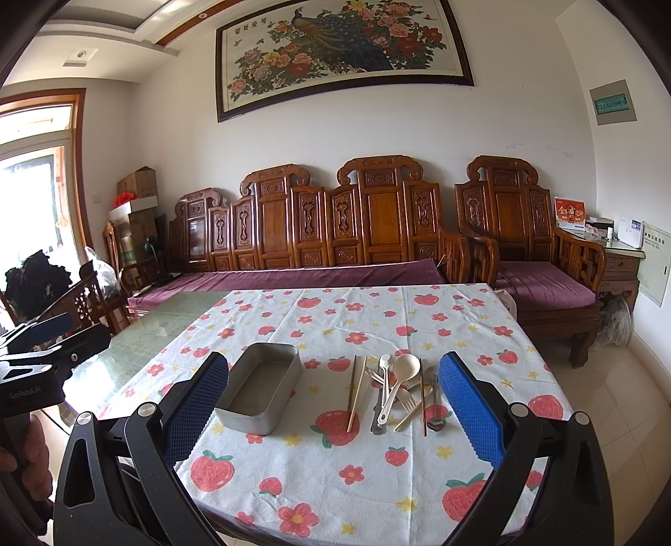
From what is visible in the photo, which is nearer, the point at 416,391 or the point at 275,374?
the point at 416,391

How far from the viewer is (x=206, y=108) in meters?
1.53

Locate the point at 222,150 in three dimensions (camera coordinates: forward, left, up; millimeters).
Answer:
(1632, 837, 995)

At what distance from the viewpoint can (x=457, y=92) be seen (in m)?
1.16

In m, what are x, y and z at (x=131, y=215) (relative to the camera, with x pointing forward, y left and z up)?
(1.564, 1.642, 0.549)

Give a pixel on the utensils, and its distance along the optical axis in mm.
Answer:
(401, 394), 416 mm

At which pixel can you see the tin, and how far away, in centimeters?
[260, 387], 49.4 centimeters

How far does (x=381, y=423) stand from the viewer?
37.5 cm

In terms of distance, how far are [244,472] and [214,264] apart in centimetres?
175.5

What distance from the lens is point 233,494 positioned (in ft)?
0.86

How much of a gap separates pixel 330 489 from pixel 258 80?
6.948 ft

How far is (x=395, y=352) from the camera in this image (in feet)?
1.84

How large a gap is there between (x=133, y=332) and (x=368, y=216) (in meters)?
1.36

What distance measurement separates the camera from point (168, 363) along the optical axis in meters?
0.58

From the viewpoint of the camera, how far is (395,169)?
1408 millimetres

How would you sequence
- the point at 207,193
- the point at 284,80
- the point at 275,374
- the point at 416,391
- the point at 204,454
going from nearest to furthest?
the point at 204,454, the point at 416,391, the point at 275,374, the point at 284,80, the point at 207,193

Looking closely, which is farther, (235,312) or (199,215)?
(199,215)

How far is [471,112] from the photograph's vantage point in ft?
3.91

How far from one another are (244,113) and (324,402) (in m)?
1.90
